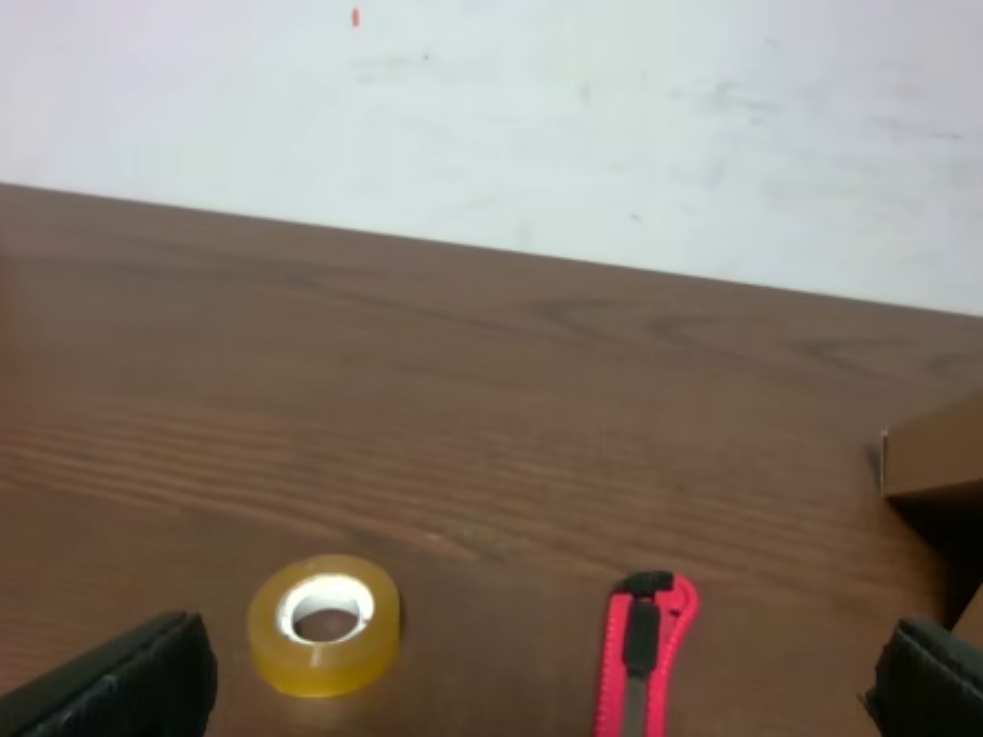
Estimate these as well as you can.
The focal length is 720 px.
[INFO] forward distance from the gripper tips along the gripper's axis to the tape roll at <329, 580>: 15.7 cm.
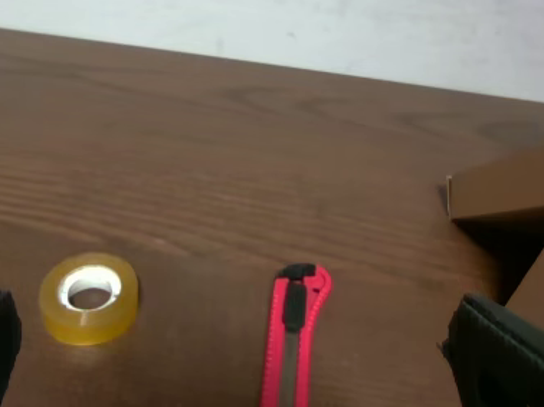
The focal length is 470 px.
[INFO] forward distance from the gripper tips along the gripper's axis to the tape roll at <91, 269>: 15.7 cm.
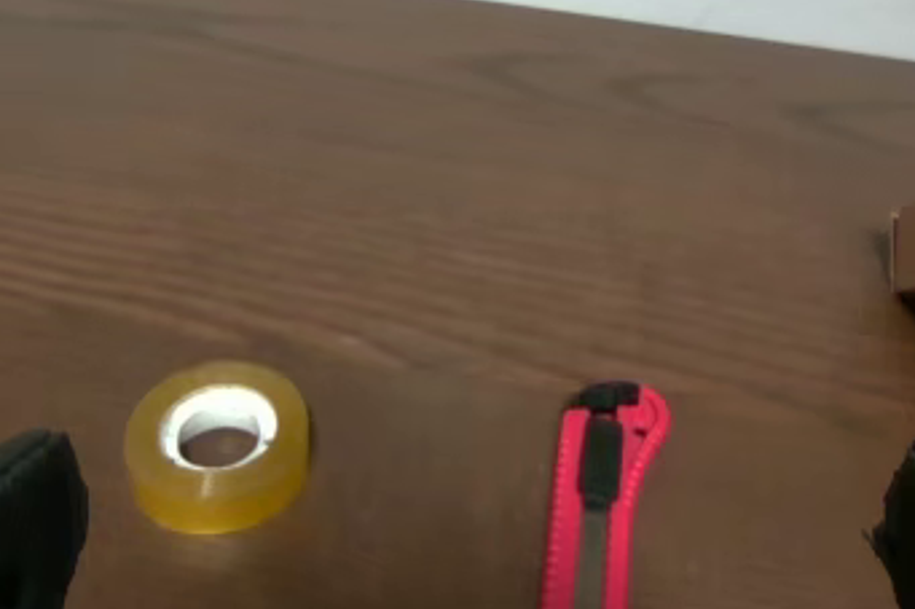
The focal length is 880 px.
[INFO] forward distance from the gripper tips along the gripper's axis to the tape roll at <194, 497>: 11.9 cm.
